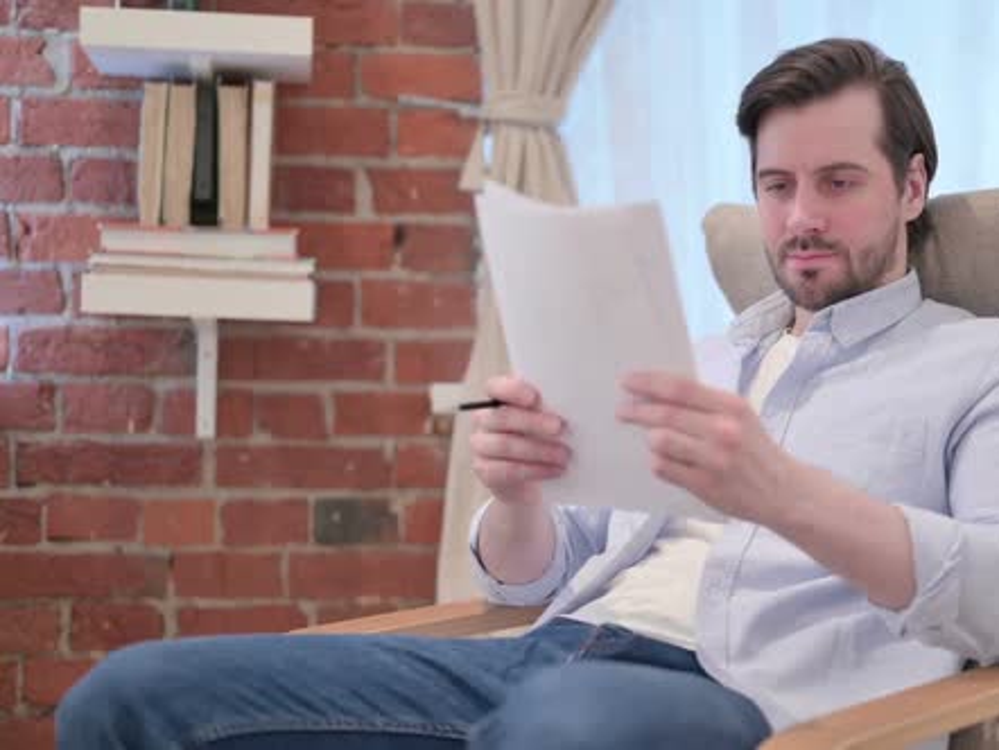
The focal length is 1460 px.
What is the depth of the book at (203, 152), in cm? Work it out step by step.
Edge pixels: (207, 80), (203, 226)
Actual size ≈ 21.0 cm
Size in the image = sqrt((207 - 203)^2 + (226 - 80)^2) = 146 px
Distance = focal length * actual size / size in the image = 1460 * 21.0 / 146 = 210.0 cm
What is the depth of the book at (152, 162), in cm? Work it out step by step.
Edge pixels: (155, 82), (146, 226)
Actual size ≈ 20.6 cm
Size in the image = sqrt((155 - 146)^2 + (226 - 82)^2) = 144 px
Distance = focal length * actual size / size in the image = 1460 * 20.6 / 144 = 208.9 cm
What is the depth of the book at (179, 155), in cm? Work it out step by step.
Edge pixels: (182, 84), (174, 227)
Actual size ≈ 20.4 cm
Size in the image = sqrt((182 - 174)^2 + (227 - 84)^2) = 143 px
Distance = focal length * actual size / size in the image = 1460 * 20.4 / 143 = 208.3 cm
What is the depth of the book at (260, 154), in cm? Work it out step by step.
Edge pixels: (263, 81), (259, 230)
Actual size ≈ 21.6 cm
Size in the image = sqrt((263 - 259)^2 + (230 - 81)^2) = 149 px
Distance = focal length * actual size / size in the image = 1460 * 21.6 / 149 = 211.7 cm
